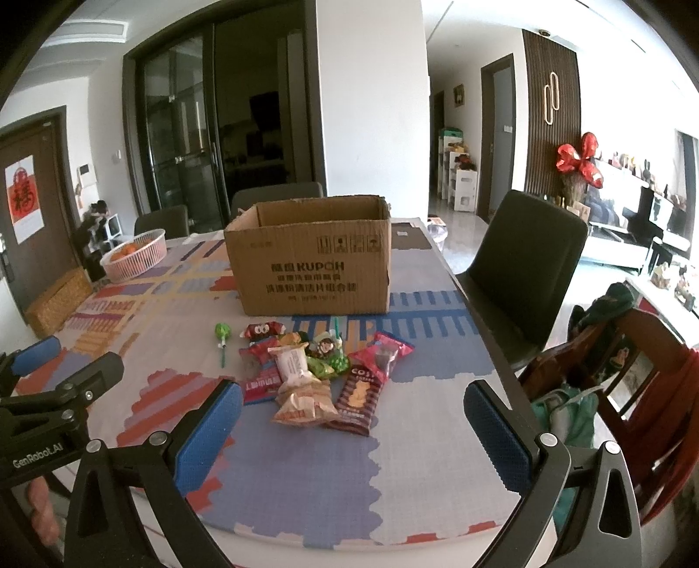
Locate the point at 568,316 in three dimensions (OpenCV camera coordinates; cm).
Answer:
(149.0, 11.1, 143.4)

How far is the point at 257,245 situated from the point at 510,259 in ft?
2.323

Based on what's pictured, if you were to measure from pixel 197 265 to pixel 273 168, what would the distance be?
1328mm

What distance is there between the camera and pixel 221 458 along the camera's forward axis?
0.221 meters

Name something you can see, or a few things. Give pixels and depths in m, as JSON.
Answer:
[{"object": "open brown cardboard box", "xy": [312, 257], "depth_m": 0.352}, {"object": "green lollipop", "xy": [223, 334], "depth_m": 0.363}]

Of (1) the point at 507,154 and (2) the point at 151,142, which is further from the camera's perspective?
(1) the point at 507,154

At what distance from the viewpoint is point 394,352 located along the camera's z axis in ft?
1.013

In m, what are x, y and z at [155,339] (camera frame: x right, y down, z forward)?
(-0.347, 0.068, 0.375)

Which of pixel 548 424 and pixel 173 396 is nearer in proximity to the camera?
pixel 173 396

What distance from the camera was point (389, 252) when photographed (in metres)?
0.347

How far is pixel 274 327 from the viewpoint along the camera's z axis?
1.196 ft

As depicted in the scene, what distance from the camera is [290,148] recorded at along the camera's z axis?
5.100 ft

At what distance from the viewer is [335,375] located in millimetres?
306

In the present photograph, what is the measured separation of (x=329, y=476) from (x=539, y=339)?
0.653m

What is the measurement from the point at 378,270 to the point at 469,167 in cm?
364.9

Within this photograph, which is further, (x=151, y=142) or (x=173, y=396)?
(x=151, y=142)

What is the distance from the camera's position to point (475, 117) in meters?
2.749

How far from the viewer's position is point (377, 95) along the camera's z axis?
1.135 metres
